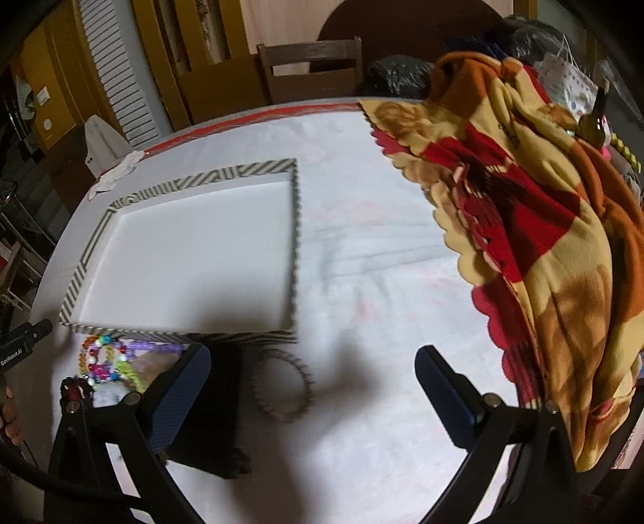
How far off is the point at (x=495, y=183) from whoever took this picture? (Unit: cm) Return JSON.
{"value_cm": 23.5}
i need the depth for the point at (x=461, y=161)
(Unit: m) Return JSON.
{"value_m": 0.283}
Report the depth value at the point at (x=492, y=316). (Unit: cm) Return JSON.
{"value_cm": 19.4}
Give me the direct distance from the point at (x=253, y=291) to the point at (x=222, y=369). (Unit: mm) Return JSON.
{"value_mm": 82}
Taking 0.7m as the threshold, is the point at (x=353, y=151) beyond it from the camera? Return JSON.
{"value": false}
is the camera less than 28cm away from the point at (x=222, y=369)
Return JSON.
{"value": true}
